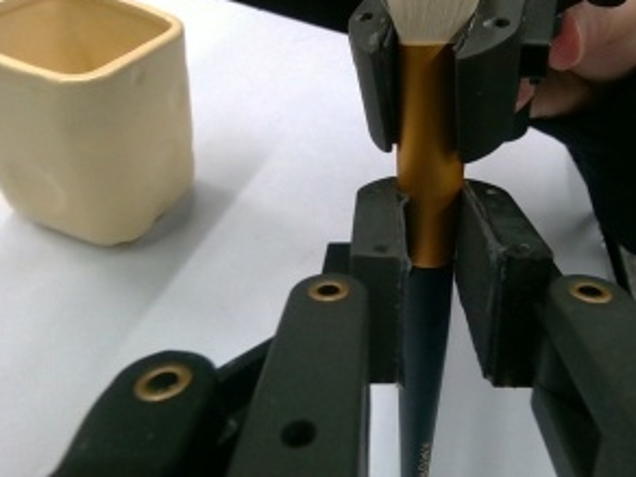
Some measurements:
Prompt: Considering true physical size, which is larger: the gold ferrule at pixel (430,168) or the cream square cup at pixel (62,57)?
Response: The cream square cup

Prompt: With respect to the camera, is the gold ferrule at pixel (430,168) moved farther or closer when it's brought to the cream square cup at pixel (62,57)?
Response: Farther

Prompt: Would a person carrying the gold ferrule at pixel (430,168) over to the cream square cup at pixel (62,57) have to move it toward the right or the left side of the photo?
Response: Left

